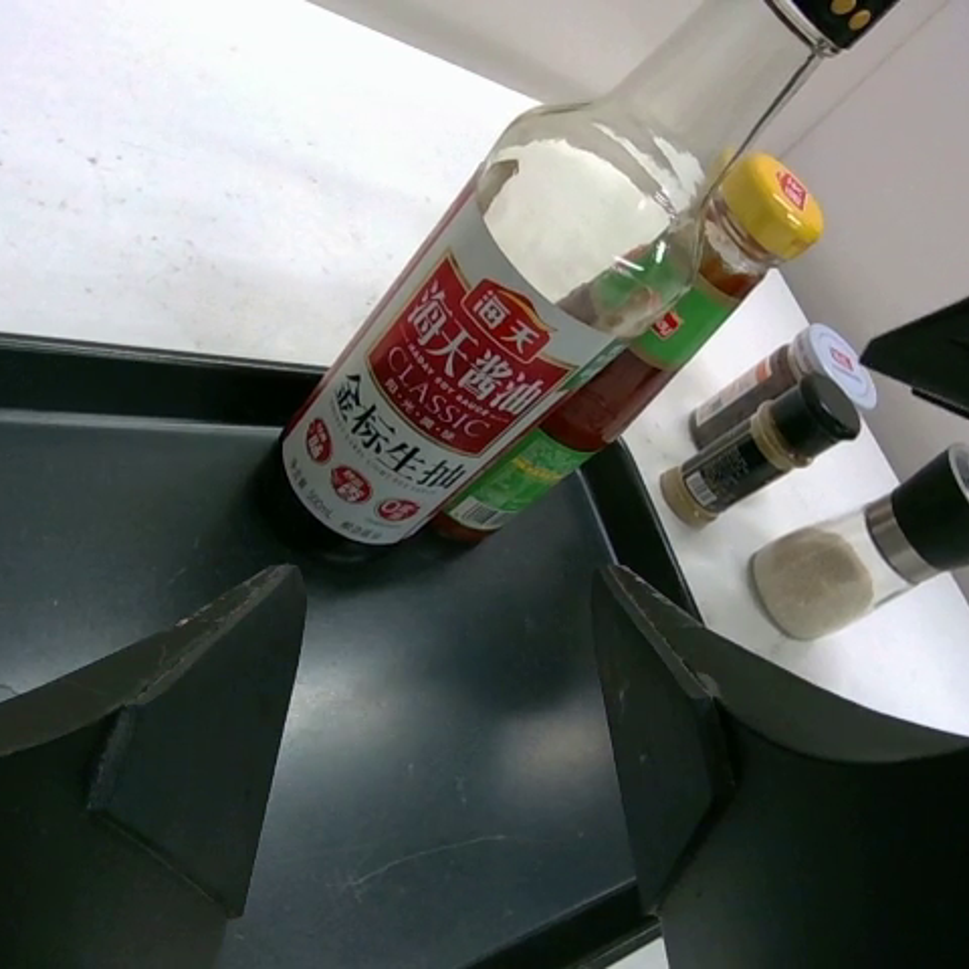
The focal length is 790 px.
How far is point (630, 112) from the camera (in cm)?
18.8
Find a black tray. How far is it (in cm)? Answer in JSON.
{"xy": [51, 495], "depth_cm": 25.8}
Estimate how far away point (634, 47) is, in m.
0.670
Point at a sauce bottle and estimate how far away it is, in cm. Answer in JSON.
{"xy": [760, 212], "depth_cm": 22.6}
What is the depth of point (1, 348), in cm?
24.7
